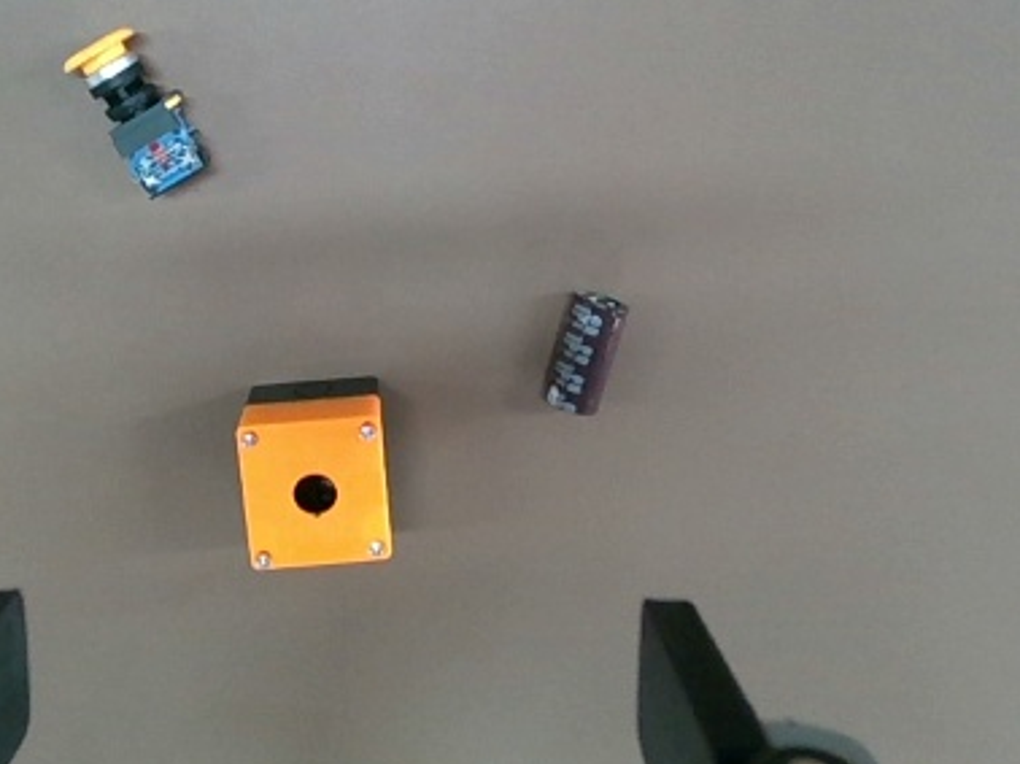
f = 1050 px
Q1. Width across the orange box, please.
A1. around 0.072 meters

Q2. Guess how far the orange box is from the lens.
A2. around 0.519 meters

